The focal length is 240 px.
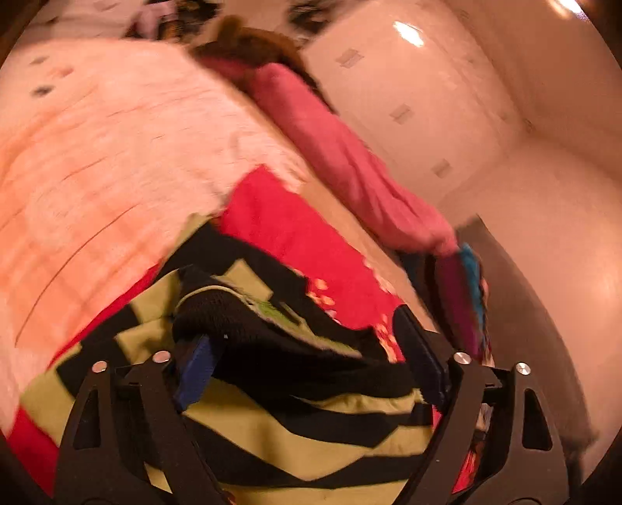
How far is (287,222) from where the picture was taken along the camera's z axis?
34.6 centimetres

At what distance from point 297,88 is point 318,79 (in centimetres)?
172.0

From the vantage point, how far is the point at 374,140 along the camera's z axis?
2.329m

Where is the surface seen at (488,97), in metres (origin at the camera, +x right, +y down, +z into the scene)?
(2.077, -1.751, 1.781)

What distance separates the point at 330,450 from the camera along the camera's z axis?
15.4 cm

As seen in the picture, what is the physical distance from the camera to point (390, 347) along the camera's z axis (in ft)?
1.308

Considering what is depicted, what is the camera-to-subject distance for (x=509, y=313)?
1.126 meters

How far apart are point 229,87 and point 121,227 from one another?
0.704 meters

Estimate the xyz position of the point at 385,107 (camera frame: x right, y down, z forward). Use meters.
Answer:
(0.771, -1.454, 2.097)

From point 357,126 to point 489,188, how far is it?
1.717m

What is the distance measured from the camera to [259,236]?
0.906 feet

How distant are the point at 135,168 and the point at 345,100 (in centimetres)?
242.2

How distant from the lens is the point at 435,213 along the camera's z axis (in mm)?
843

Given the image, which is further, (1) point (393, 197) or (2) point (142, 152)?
(1) point (393, 197)

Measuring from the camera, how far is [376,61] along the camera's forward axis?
180.4cm

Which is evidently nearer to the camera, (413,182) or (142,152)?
(142,152)

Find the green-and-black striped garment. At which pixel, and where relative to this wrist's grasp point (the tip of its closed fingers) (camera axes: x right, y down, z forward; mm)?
(296, 427), offset (-12, 112, 23)

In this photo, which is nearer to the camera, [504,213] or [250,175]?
[250,175]
